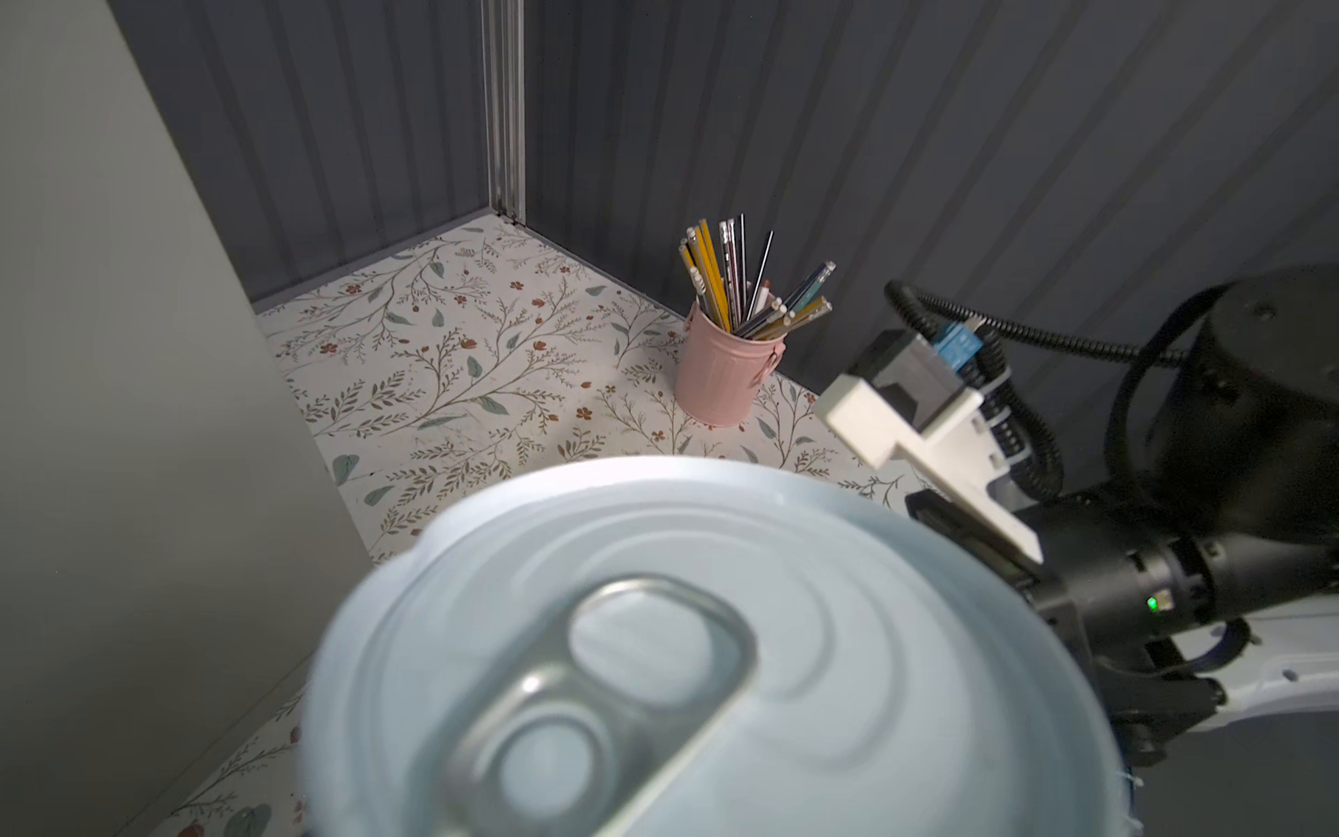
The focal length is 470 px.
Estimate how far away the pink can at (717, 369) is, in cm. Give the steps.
True span ≈ 8.4 cm
Edge pixels: (682, 356), (759, 386)
Apparent span = sqrt((759 - 682)^2 + (386 - 356)^2) = 83 px
Distance = focal length * true span / apparent span = 470 * 8.4 / 83 = 47.6 cm
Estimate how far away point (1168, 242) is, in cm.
40.5
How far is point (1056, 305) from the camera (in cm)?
46.7
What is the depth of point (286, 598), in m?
0.247
